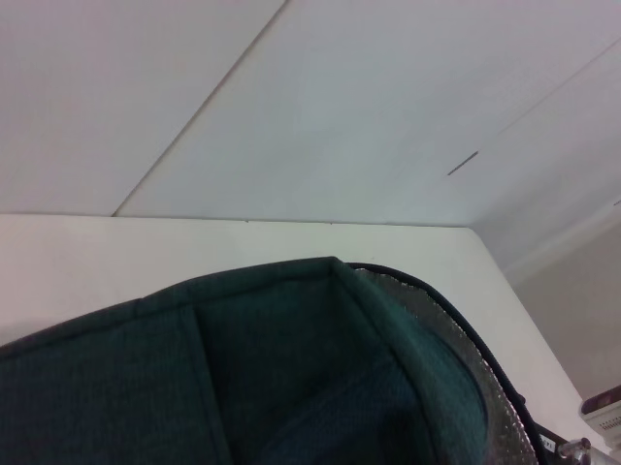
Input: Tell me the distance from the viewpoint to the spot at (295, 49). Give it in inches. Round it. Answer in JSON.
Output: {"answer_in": 15}
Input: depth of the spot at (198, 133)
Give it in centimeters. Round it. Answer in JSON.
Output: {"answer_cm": 41}
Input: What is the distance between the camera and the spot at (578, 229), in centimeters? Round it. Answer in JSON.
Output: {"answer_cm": 126}
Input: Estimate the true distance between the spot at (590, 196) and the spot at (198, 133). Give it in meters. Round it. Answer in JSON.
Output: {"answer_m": 0.86}
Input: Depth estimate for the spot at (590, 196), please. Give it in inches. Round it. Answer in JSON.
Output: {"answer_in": 41}
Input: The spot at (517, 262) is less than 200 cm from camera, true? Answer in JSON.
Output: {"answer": true}
